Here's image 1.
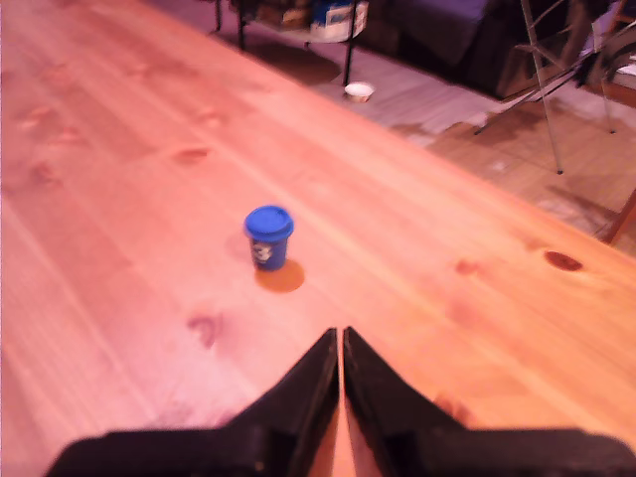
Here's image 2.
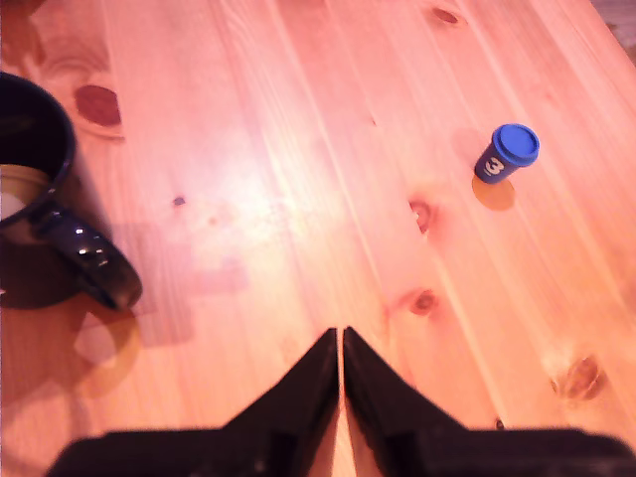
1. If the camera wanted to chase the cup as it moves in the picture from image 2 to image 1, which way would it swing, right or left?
left
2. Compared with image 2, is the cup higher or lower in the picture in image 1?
lower
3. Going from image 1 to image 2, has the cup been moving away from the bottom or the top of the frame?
the bottom
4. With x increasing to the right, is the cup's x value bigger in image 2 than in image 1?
yes
